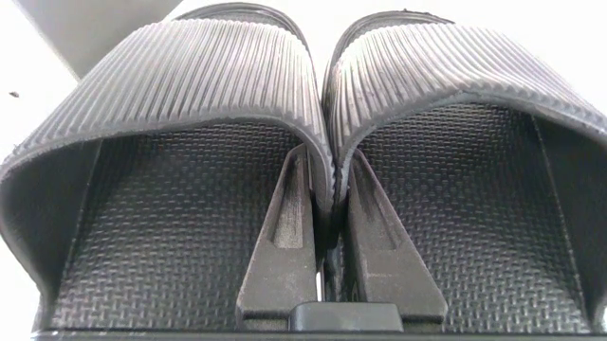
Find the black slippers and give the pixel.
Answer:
(217, 113)

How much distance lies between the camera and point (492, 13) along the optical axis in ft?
1.20
